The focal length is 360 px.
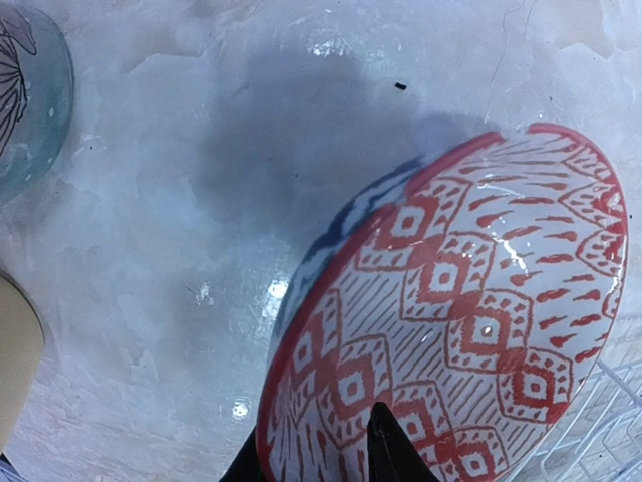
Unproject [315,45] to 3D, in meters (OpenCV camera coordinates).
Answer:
(-0.002, -0.059, 0.095)

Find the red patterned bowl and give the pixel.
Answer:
[450, 331]

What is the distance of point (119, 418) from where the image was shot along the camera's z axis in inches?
6.67

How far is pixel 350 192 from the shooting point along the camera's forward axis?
116 mm

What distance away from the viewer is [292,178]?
0.113 meters

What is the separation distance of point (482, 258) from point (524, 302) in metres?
0.034

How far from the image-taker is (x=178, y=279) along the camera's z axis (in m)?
0.129

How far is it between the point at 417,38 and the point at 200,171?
82mm

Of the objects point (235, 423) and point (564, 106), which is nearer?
point (564, 106)

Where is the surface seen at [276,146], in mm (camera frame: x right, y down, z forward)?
(-14, -30, 109)

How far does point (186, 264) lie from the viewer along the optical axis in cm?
12.6

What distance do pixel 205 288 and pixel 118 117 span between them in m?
0.071

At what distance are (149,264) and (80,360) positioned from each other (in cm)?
8.5

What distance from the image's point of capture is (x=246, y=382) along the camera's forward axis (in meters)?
0.153

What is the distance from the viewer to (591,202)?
114mm

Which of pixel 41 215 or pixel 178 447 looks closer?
pixel 41 215

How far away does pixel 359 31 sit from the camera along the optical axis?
0.307 ft

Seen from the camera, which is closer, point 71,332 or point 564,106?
point 564,106
